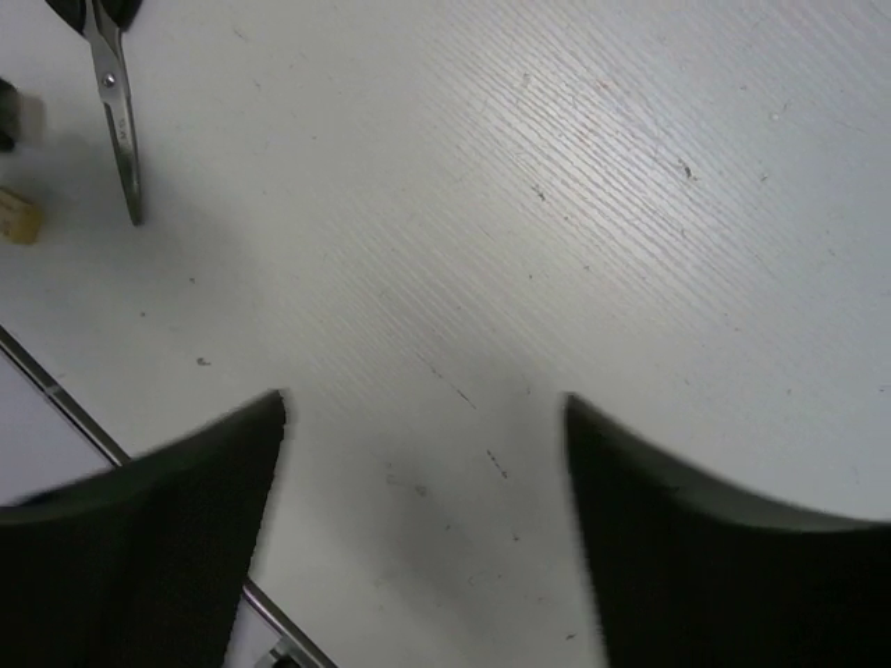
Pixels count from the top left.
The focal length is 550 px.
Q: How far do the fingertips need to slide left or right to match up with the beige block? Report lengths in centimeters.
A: Left: 21.6 cm
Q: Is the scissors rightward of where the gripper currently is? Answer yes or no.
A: No
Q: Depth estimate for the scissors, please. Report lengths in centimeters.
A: Approximately 27.1 cm
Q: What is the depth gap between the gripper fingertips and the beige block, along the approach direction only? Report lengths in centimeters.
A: Approximately 14.3 cm
